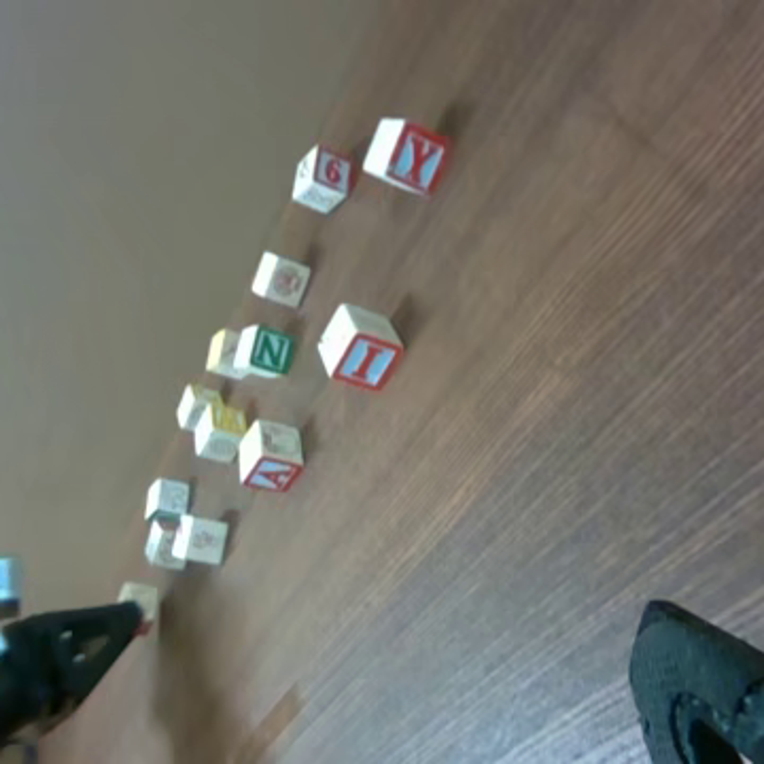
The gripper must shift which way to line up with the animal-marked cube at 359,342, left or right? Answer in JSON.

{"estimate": "right"}

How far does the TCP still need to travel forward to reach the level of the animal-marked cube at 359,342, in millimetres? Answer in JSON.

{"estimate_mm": 242}

